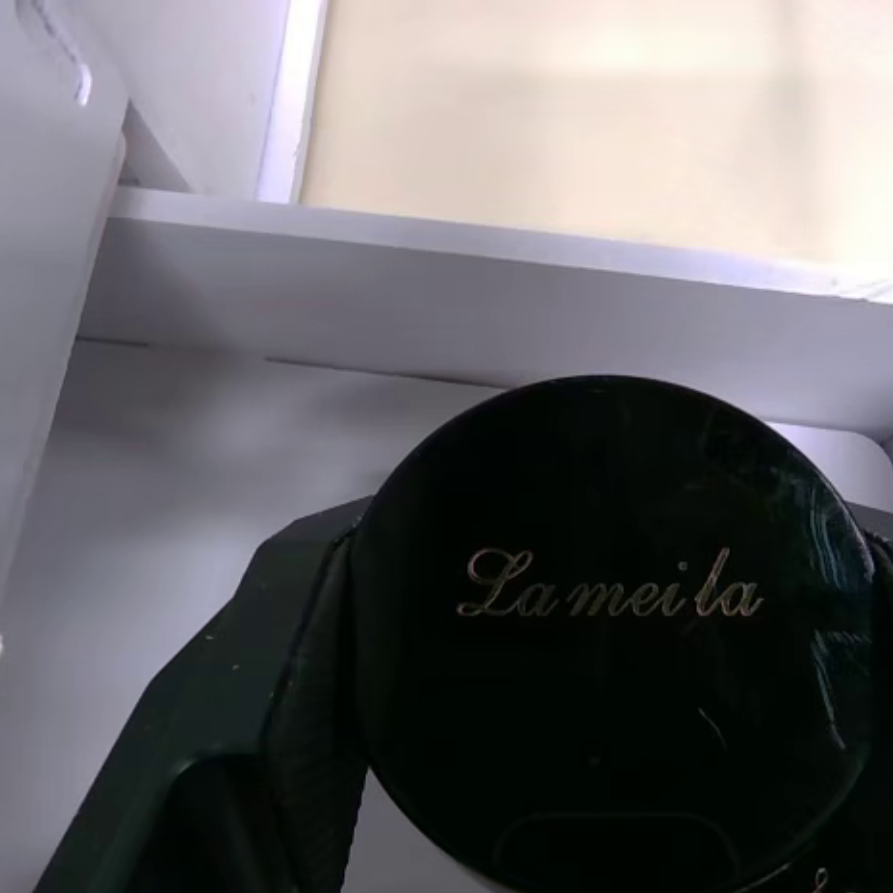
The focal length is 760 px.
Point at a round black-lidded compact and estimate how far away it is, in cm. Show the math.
Pixel: (614, 582)
Edges: (357, 643), (870, 643)
Size in pixels = 870 - 357 = 513 px
Real size ≈ 4.7 cm
Depth = focal length × real size / size in pixels = 760 × 4.7 / 513 = 7.0 cm
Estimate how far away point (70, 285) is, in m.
0.089
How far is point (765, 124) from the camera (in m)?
0.165
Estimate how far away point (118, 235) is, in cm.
10.2
